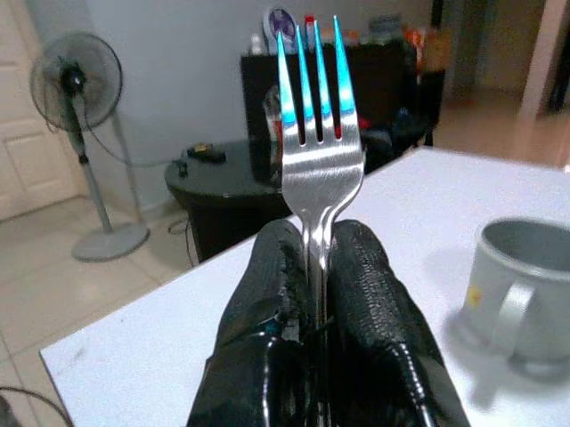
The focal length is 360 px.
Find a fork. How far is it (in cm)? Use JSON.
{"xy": [323, 171], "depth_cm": 11.1}
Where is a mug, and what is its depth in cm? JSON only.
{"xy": [515, 309], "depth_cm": 23.5}
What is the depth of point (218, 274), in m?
0.405
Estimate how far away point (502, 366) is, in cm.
27.4
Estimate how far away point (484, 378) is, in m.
0.268
